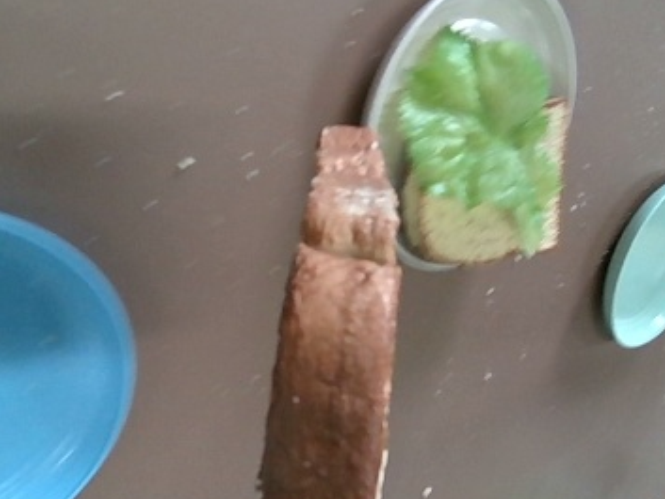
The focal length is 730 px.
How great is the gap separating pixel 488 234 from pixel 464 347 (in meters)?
0.165

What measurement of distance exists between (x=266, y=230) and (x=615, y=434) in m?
0.666

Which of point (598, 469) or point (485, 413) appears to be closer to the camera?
point (485, 413)

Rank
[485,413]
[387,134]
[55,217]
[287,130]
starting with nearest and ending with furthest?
[55,217] → [287,130] → [387,134] → [485,413]

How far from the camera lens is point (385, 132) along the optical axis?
0.459 meters

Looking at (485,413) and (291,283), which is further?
(485,413)

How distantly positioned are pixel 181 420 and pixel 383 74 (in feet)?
0.806

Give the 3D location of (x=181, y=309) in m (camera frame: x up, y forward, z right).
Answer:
(-0.036, 0.427, -0.087)

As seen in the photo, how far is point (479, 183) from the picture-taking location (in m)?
0.467

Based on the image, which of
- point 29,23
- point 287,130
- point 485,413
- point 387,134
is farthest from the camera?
point 485,413

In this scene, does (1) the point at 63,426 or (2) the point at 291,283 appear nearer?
(2) the point at 291,283

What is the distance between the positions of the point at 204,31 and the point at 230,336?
0.596 ft

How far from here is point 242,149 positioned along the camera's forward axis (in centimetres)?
41.5

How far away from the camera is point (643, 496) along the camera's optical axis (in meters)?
1.087

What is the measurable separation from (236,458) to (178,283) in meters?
0.150

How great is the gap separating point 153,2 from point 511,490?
0.642 metres

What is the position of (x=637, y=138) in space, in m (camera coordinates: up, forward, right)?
(0.102, 0.673, 0.282)

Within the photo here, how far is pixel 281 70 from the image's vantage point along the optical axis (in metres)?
0.412

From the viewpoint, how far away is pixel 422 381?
0.602 m

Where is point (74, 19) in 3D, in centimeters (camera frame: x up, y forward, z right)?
(10.1, 33.7, -11.4)

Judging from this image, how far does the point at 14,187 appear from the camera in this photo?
0.346 meters

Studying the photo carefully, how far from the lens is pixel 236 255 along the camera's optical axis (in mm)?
438

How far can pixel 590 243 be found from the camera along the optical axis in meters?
0.690
